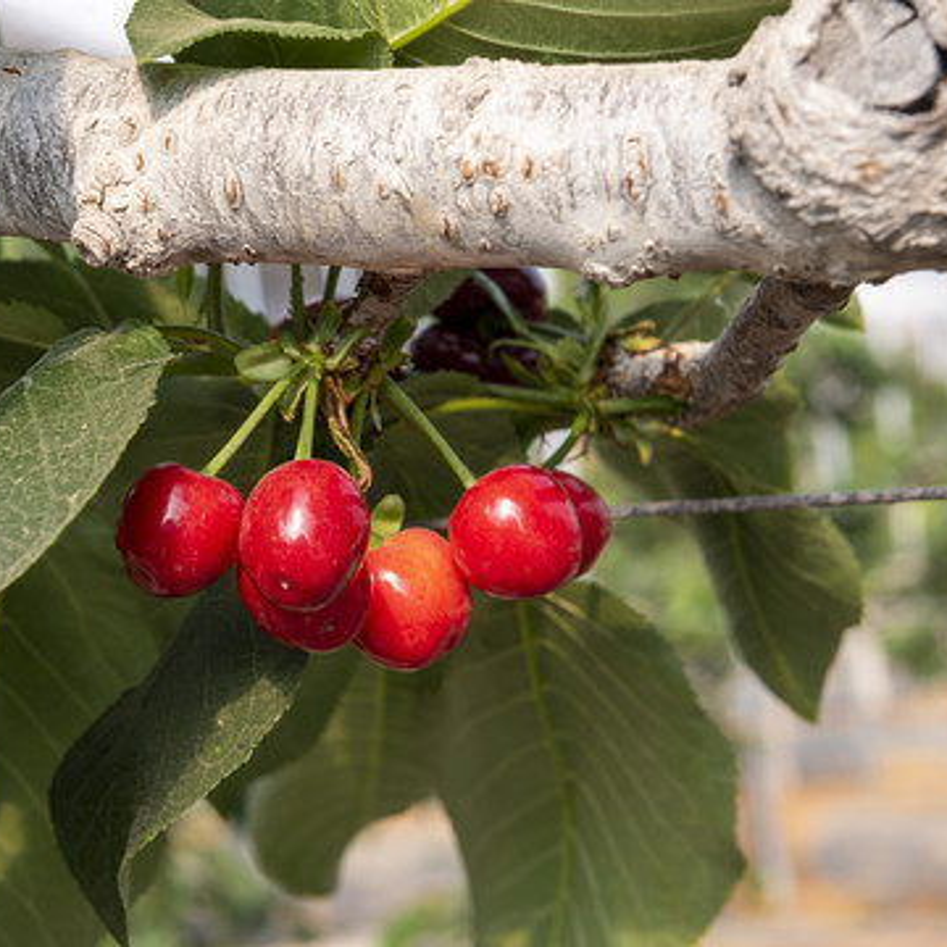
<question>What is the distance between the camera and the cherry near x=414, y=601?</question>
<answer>That's 0.357 m.</answer>
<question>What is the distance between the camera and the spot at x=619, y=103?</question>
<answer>That's 0.301 m.</answer>
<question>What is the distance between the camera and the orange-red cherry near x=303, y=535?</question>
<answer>That's 0.330 m.</answer>
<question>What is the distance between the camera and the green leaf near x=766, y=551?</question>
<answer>That's 0.481 m.</answer>
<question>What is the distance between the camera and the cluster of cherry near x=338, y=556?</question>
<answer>That's 0.331 m.</answer>
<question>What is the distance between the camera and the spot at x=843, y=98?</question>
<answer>That's 0.278 m.</answer>
